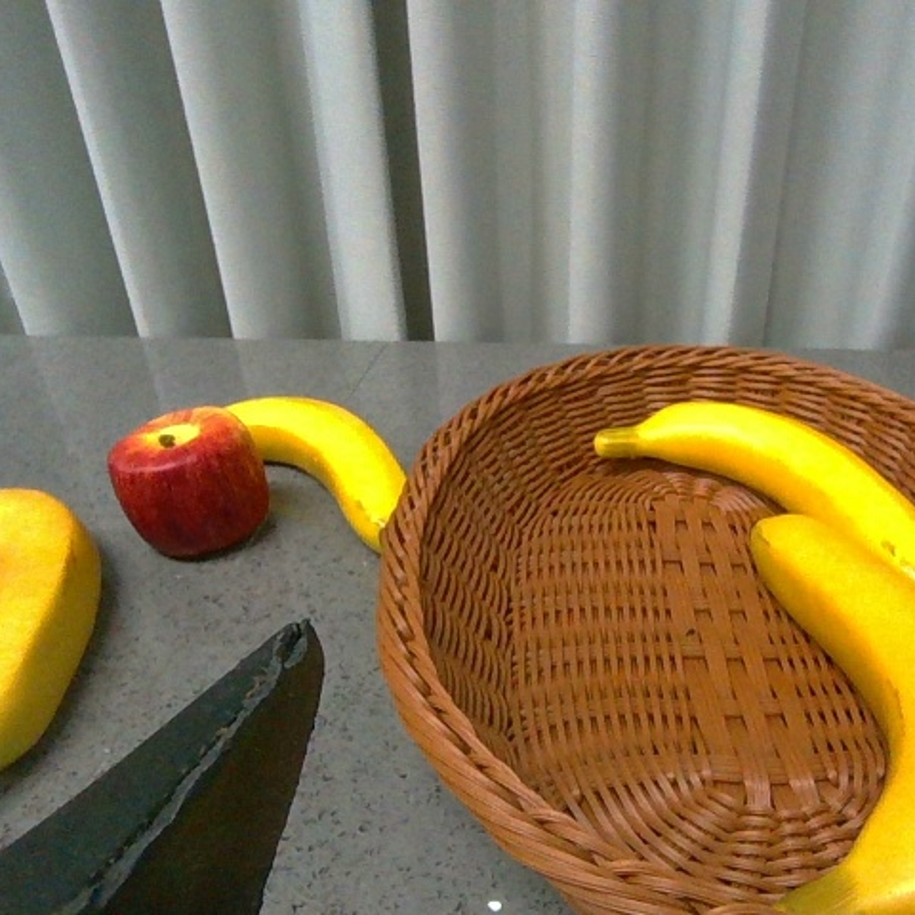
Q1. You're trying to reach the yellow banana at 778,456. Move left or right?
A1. Right.

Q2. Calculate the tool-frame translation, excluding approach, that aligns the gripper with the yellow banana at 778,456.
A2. 10.7 cm right, 11.4 cm down.

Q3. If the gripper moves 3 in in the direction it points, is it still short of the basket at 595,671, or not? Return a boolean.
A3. True

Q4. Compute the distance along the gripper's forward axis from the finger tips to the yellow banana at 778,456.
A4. 25.3 cm.

